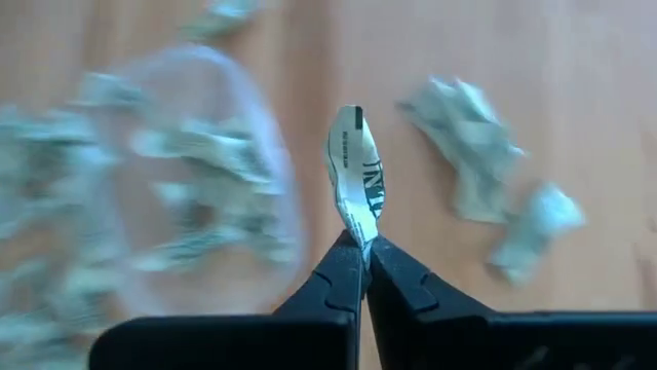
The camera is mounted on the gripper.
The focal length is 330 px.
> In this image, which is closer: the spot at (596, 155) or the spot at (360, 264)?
the spot at (360, 264)
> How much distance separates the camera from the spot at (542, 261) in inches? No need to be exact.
about 7 in
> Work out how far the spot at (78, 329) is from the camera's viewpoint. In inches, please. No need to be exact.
about 8 in
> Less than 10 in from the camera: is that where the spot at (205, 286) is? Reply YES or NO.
YES
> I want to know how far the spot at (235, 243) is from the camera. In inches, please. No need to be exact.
about 8 in
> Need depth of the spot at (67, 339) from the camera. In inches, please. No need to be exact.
about 8 in
